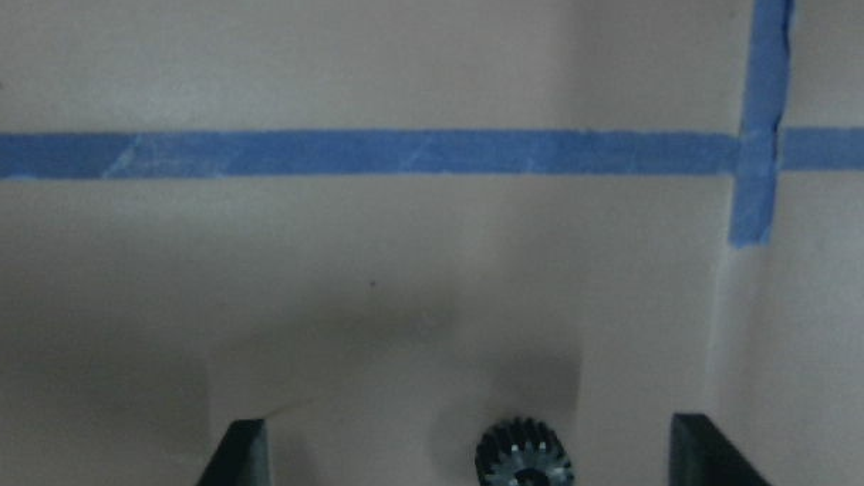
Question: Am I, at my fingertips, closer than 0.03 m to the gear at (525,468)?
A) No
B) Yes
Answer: B

